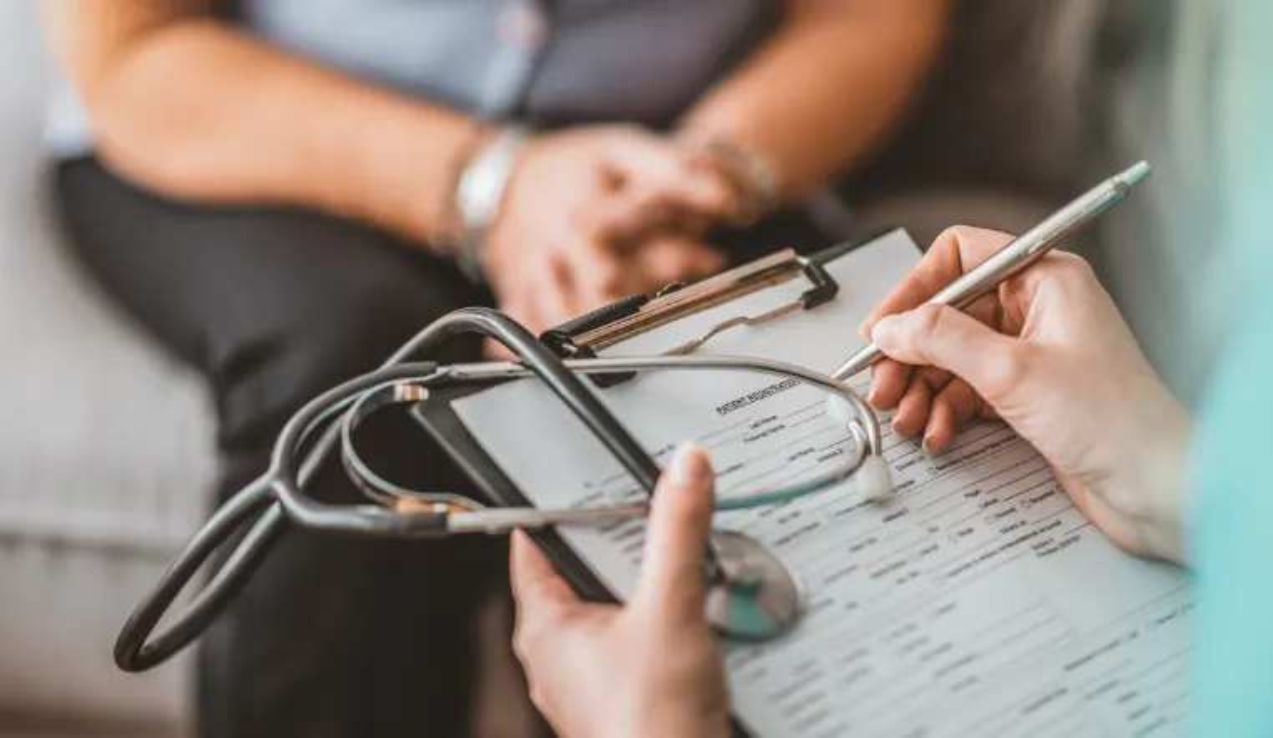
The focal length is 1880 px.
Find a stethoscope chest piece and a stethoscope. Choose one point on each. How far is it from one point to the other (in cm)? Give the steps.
Stethoscope chest piece: pixel (750, 590), depth ≈ 64.4 cm
Stethoscope: pixel (443, 515), depth ≈ 62.4 cm
Gap across the image ≈ 10.7 cm
Depth gap = 64.4 - 62.4 = 2.0 cm
Straight-line distance = sqrt(gap across the image^2 + depth gap^2) = sqrt(10.7^2 + 2.0^2) = 10.9 cm
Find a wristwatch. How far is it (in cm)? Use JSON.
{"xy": [483, 196], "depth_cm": 103.0}
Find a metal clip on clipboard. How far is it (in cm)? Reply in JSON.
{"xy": [690, 304], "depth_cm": 71.3}
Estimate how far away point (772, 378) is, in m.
0.700
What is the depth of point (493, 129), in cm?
105.1
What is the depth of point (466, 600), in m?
1.036
